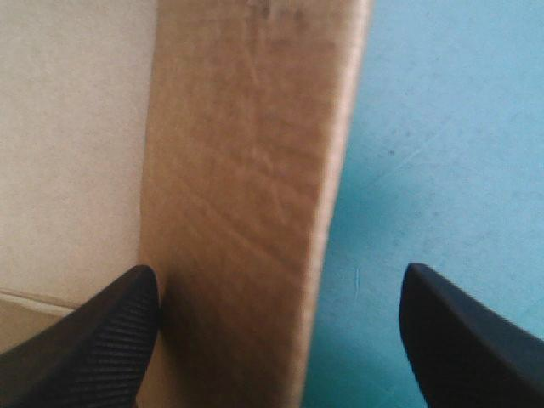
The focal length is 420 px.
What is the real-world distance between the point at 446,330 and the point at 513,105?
110 millimetres

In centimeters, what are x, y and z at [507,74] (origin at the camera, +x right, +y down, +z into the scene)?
(9.1, -4.2, 16.3)

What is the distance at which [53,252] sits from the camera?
18.0 centimetres

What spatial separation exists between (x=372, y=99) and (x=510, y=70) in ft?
0.17

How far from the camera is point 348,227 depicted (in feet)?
0.58

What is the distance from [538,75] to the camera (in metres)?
0.16

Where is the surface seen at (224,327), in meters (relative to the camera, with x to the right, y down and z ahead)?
(-0.011, 0.034, 0.099)

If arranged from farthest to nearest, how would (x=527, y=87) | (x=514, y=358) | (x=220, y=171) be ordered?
(x=527, y=87) > (x=220, y=171) > (x=514, y=358)

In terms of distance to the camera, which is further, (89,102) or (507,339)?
(89,102)

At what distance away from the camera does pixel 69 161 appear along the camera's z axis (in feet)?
0.57

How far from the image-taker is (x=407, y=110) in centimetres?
16.8

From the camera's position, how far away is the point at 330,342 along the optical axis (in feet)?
0.61

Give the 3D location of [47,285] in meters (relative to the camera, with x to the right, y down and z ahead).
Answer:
(-0.097, 0.044, 0.183)

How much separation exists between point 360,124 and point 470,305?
92 millimetres

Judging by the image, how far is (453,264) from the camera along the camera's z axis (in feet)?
0.58

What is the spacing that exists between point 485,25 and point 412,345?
12.2 centimetres

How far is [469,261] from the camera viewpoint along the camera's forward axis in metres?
0.17

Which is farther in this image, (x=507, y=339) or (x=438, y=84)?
(x=438, y=84)

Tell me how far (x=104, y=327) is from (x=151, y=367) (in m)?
0.06

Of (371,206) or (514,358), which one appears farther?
(371,206)

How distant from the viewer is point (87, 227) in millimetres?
178

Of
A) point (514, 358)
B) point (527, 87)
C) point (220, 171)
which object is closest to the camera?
point (514, 358)
